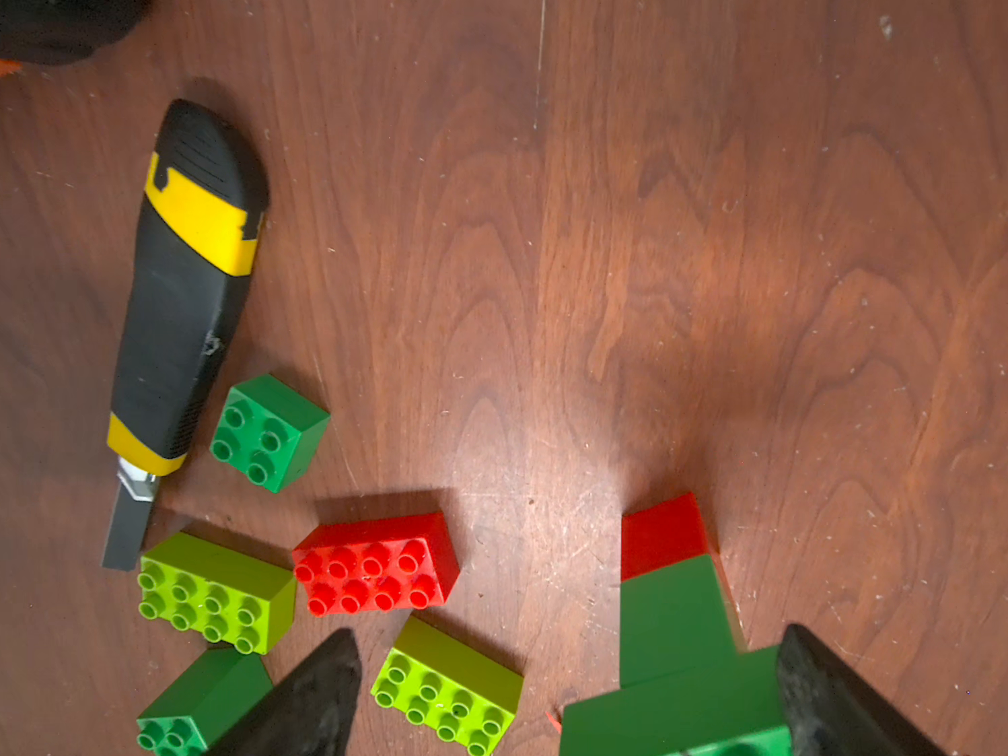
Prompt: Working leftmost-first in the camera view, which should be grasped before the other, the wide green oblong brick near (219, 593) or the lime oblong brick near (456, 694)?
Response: The wide green oblong brick.

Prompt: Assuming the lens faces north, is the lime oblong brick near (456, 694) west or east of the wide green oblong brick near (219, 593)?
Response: East.

